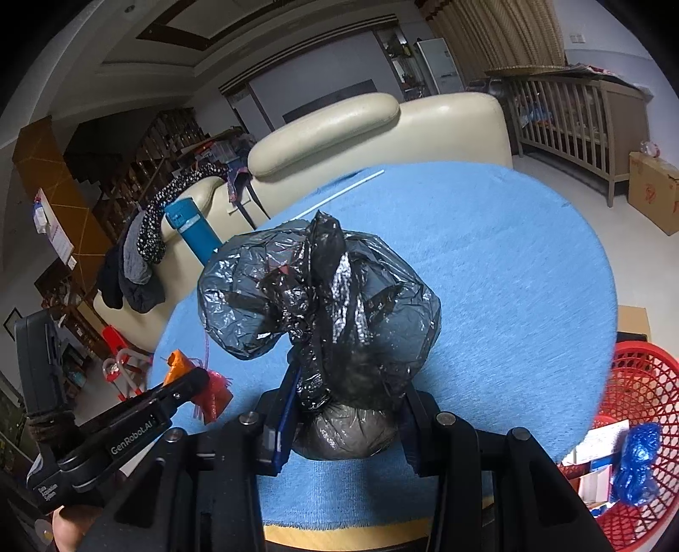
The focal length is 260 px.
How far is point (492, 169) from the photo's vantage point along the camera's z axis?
459 mm

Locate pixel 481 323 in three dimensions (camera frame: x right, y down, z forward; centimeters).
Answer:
(13.2, 2.3, 22.4)

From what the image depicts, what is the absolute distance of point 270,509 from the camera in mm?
167

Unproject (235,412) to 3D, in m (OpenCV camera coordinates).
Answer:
(-0.125, 0.132, 0.265)

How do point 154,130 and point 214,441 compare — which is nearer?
point 214,441

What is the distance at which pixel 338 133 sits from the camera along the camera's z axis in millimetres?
657

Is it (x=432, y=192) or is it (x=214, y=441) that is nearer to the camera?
(x=214, y=441)

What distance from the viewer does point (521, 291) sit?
0.225m

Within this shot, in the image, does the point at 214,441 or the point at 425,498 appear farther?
the point at 425,498

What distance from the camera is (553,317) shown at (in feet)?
0.612

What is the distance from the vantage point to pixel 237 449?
6.1cm

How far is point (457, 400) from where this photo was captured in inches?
7.25

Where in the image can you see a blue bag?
(637,467)

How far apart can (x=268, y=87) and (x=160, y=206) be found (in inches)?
158.48

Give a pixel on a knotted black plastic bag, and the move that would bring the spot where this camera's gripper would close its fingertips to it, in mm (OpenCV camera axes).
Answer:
(340, 306), offset (-2, -34, -47)

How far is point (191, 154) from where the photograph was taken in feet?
8.747

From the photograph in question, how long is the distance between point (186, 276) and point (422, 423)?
1.217m

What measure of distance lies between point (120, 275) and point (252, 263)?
1.324 metres

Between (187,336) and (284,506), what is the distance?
40.6 centimetres

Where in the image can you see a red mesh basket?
(637, 404)
